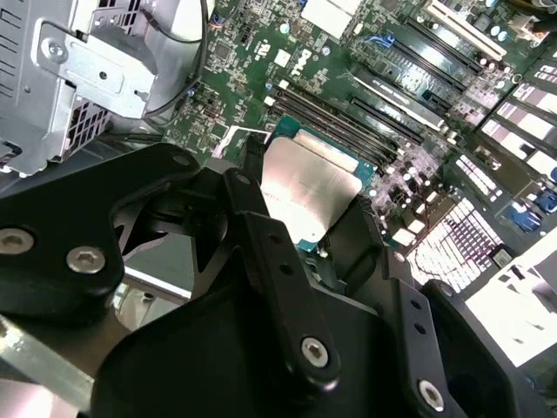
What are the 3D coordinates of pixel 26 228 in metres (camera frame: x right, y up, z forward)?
(-0.045, -0.004, 0.061)

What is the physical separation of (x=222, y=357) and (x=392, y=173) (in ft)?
1.12

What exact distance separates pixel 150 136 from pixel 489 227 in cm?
35.8

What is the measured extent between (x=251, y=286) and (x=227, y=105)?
1.013 feet

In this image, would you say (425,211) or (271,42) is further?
(425,211)

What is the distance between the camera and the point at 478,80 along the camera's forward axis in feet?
1.09

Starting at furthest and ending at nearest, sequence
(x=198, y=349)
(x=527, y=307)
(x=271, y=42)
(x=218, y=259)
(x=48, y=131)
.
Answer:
1. (x=527, y=307)
2. (x=271, y=42)
3. (x=48, y=131)
4. (x=218, y=259)
5. (x=198, y=349)

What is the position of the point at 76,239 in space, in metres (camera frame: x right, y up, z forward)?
(-0.037, -0.006, 0.064)

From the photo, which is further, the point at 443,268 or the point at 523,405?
the point at 443,268

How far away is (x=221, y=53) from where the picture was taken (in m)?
0.33

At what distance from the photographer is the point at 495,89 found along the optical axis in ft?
1.10

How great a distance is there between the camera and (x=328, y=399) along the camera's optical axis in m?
0.06

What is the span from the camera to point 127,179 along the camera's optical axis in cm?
8.5

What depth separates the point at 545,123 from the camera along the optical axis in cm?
28.5

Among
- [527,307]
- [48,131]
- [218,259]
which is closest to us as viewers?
[218,259]

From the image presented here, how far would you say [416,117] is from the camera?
28.4 cm

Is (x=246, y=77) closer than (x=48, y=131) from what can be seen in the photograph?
No

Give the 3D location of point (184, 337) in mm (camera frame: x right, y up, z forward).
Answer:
(-16, -23, 62)

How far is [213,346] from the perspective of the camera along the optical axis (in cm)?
6.3

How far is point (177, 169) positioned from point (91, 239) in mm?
37

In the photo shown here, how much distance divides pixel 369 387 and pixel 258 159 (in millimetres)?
84

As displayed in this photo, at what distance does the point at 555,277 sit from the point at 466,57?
25.7 cm

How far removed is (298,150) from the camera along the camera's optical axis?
13.5 centimetres
